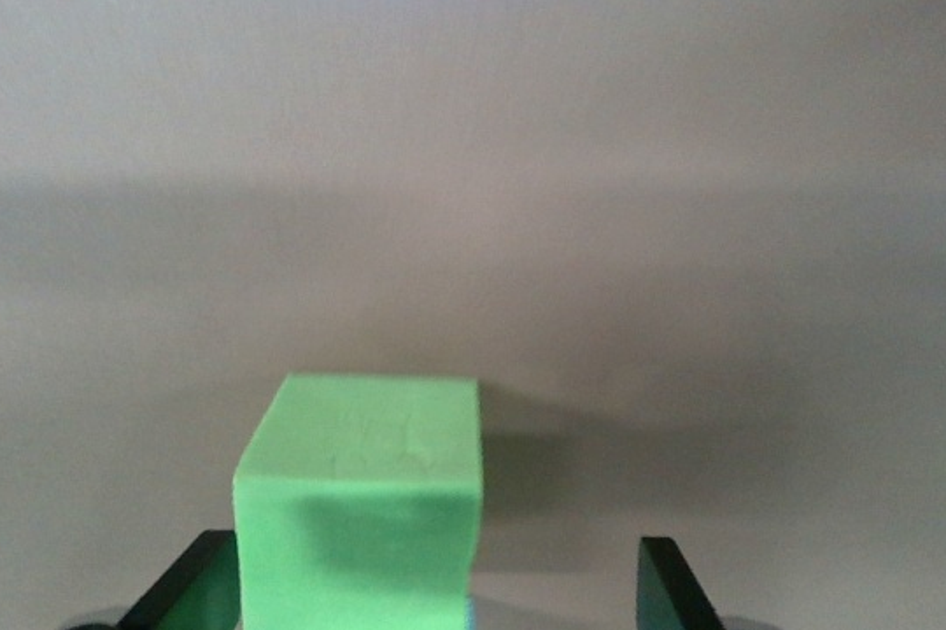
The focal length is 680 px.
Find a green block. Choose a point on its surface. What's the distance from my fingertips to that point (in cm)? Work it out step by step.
Where the fingertips would meet: at (439, 570), depth ≈ 16.4 cm
Green block: at (358, 476), depth ≈ 14.8 cm
Forward = object depth − fingertip depth = 14.8 − 16.4 = -1.6 cm
Right of the fingertips ≈ -1.7 cm
Down from the fingertips ≈ -2.7 cm
Straight-line distance = √(forward² + right² + down²) = √((-1.6)² + (-1.7)² + (-2.7)²) = 3.6 cm
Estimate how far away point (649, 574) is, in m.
0.140
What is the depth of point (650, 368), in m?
0.216
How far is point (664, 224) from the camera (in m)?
0.200
